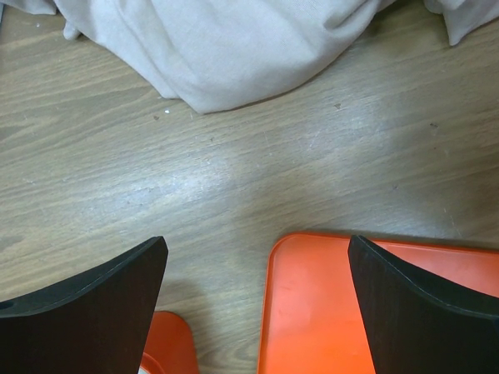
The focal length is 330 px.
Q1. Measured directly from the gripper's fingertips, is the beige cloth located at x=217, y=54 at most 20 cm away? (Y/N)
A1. Y

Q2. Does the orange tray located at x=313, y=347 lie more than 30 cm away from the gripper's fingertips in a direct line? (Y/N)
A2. N

